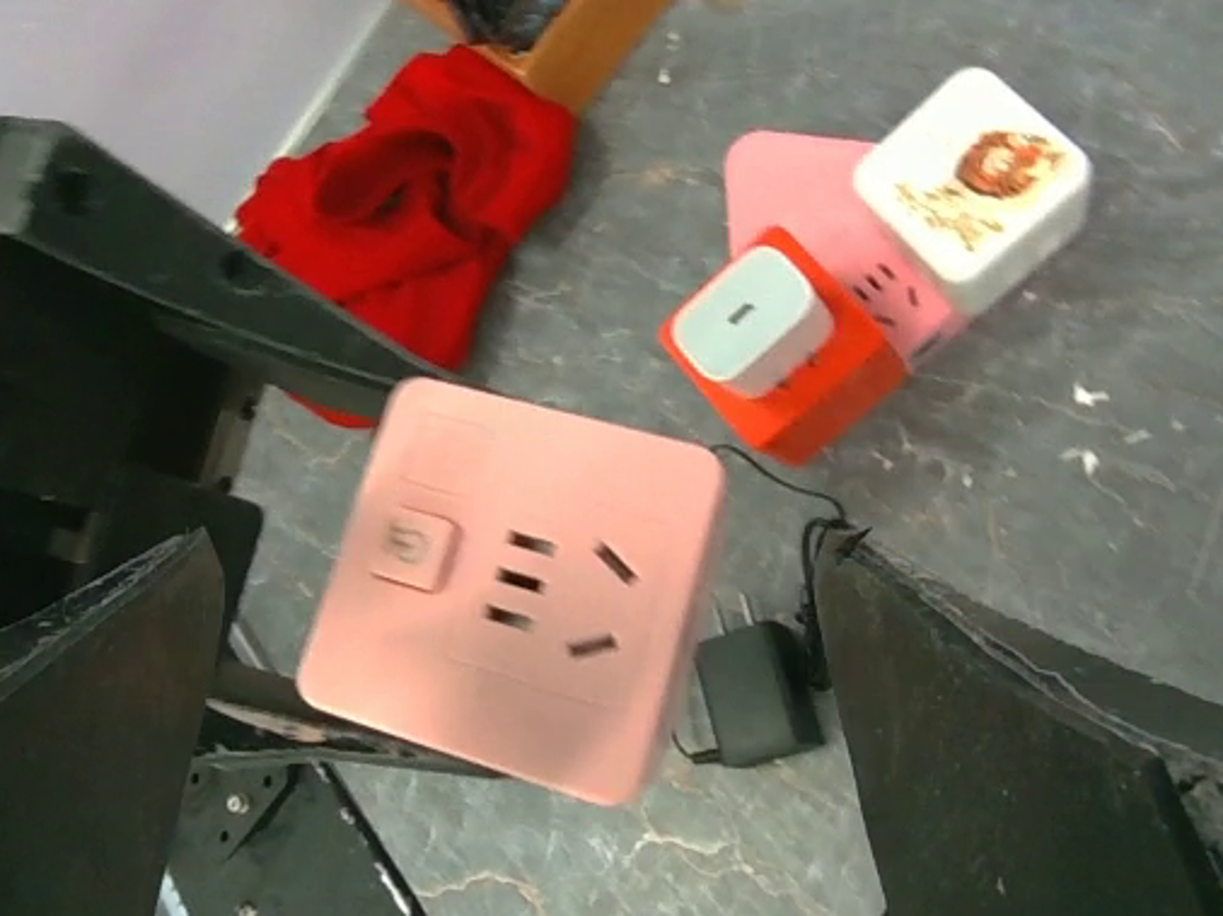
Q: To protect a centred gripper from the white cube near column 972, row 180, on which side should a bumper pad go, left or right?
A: right
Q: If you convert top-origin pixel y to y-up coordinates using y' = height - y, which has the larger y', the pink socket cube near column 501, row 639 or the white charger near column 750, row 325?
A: the white charger
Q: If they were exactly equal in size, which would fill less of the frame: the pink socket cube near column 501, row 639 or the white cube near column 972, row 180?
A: the white cube
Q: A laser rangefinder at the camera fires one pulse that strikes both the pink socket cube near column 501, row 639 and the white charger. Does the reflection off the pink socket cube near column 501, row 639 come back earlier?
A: yes
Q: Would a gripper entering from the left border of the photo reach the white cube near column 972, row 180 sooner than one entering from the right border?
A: no
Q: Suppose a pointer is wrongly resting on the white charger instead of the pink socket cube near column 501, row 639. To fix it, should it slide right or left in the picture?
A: left
